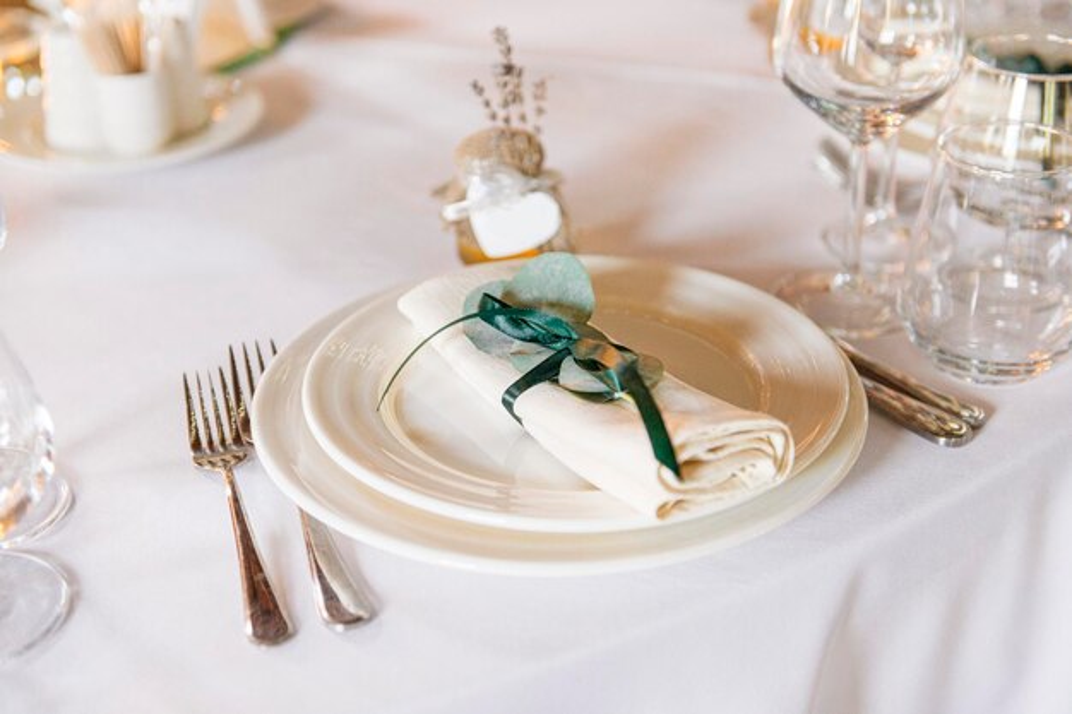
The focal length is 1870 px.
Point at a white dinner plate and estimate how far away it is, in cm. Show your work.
Location: (509, 543)
Edges: (268, 471), (817, 502)
Size in the image = sqrt((817 - 268)^2 + (502 - 471)^2) = 550 px
Real size ≈ 23.3 cm
Distance from the camera = focal length * real size / size in the image = 1870 * 23.3 / 550 = 79.2 cm
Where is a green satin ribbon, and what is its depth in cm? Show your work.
Location: (562, 348)
Edges: (459, 317), (665, 423)
Size in the image = sqrt((665 - 459)^2 + (423 - 317)^2) = 232 px
Real size ≈ 10.4 cm
Distance from the camera = focal length * real size / size in the image = 1870 * 10.4 / 232 = 83.8 cm
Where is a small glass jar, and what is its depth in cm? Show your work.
Location: (500, 187)
Edges: (495, 127), (506, 259)
Size in the image = sqrt((506 - 495)^2 + (259 - 127)^2) = 132 px
Real size ≈ 7.3 cm
Distance from the camera = focal length * real size / size in the image = 1870 * 7.3 / 132 = 103.4 cm
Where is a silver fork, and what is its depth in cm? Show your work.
Location: (317, 536)
Edges: (232, 348), (351, 625)
Size in the image = sqrt((351 - 232)^2 + (625 - 348)^2) = 301 px
Real size ≈ 12.8 cm
Distance from the camera = focal length * real size / size in the image = 1870 * 12.8 / 301 = 79.5 cm
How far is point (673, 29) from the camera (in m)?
1.45
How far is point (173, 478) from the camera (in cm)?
87.8
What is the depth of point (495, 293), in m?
0.90
